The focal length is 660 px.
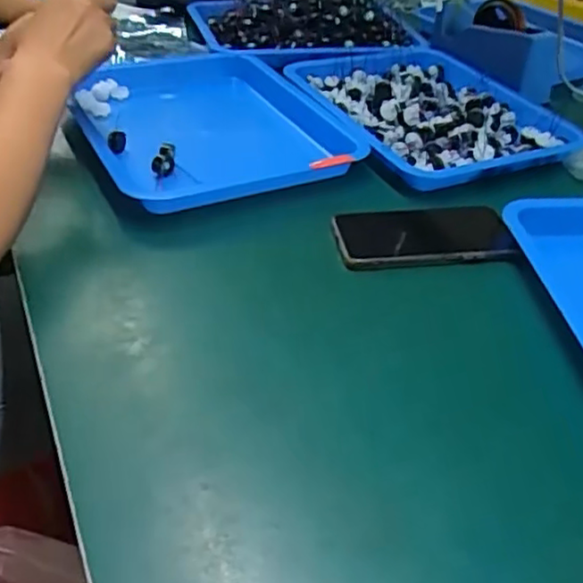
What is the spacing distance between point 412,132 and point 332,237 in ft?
0.598

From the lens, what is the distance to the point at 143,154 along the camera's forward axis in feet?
2.294

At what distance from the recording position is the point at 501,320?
1.700 feet

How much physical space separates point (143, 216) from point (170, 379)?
21.0cm

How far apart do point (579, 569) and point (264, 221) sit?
390 mm

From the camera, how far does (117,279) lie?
0.543 meters

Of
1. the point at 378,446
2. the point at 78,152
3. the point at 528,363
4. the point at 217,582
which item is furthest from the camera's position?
the point at 78,152

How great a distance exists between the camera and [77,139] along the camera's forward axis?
2.275 ft

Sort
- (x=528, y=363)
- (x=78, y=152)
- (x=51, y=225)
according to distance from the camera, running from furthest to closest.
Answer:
1. (x=78, y=152)
2. (x=51, y=225)
3. (x=528, y=363)

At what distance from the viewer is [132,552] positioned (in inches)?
14.28

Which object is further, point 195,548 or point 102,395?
point 102,395

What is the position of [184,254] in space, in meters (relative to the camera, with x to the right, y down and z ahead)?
(-0.092, -0.032, 0.574)

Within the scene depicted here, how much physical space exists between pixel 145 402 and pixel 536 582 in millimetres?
258

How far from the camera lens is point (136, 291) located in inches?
20.87

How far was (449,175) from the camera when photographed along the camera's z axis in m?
0.660

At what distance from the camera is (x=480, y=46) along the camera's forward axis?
0.858 metres

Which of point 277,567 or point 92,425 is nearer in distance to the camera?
point 277,567

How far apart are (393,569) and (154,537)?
0.431 feet

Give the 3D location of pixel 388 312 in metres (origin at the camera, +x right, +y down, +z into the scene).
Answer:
(0.079, 0.016, 0.526)

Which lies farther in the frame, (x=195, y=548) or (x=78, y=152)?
(x=78, y=152)

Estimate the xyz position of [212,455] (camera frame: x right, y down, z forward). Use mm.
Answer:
(-48, 101, 416)

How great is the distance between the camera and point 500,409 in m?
0.453

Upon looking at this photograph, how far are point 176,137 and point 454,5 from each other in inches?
20.05
